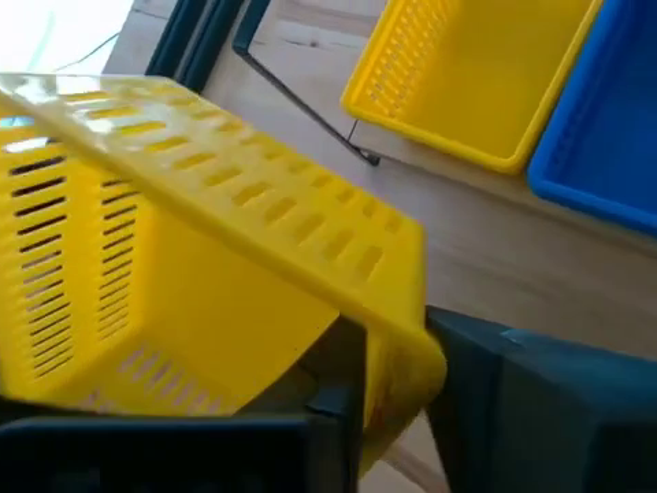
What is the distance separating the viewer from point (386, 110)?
33.8cm

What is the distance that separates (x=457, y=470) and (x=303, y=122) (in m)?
0.370

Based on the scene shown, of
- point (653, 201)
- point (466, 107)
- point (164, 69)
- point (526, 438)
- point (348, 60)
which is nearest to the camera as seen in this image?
point (526, 438)

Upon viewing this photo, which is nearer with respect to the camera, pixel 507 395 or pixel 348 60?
pixel 507 395

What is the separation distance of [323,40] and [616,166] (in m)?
0.273

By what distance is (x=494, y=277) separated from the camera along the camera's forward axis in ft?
1.019

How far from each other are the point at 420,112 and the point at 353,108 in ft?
0.218

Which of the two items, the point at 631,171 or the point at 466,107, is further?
the point at 466,107

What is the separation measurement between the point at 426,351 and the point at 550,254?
0.841ft

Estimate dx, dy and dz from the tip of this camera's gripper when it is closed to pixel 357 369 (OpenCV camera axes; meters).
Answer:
(-0.010, 0.001, -0.036)

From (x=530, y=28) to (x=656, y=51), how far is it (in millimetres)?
87

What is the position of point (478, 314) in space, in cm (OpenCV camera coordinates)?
(10.7, 4.8, 31.1)

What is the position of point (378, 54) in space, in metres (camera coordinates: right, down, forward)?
(0.037, -0.141, 0.323)

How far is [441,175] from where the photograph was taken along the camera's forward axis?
1.118ft

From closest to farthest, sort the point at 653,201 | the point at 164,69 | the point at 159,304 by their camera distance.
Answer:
the point at 159,304 → the point at 653,201 → the point at 164,69

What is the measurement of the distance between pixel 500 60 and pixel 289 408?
0.345 m

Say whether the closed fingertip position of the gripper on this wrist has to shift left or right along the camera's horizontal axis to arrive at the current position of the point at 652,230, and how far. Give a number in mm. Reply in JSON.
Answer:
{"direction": "right", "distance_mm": 132}

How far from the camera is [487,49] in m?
0.338

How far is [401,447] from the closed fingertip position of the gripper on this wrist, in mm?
249

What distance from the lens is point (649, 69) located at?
0.911 ft

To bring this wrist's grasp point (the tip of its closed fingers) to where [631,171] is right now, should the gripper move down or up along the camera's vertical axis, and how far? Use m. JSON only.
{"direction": "up", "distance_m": 0.067}

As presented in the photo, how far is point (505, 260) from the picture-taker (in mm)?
309

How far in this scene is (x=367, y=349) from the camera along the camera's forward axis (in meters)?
0.083

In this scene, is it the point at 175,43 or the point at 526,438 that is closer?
the point at 526,438

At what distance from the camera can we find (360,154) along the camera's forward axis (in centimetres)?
37.2

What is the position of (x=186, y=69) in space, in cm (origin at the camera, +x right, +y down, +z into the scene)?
(-15.0, -18.9, 47.7)

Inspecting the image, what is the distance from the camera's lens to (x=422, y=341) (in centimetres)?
7.9
